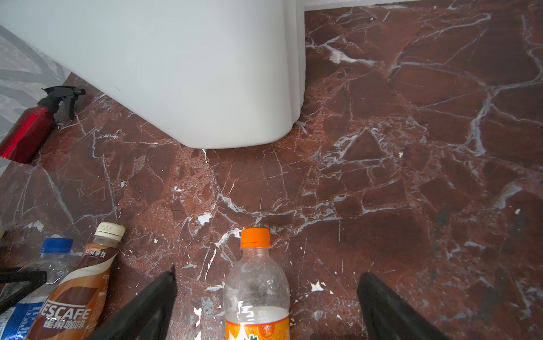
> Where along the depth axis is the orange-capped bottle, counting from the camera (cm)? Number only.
15.9
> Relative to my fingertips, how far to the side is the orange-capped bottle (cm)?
0.6 left
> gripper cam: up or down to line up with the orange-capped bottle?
down
